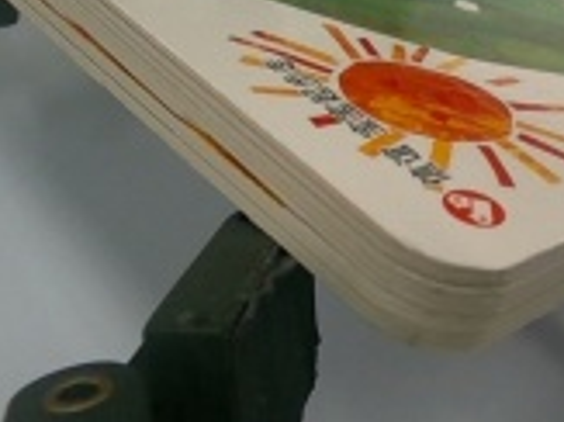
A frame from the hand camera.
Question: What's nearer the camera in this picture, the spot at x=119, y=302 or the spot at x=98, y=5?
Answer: The spot at x=98, y=5 is closest.

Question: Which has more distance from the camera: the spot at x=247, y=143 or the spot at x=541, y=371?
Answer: That would be the spot at x=541, y=371.

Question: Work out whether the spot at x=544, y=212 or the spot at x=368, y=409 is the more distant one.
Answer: My answer is the spot at x=368, y=409.

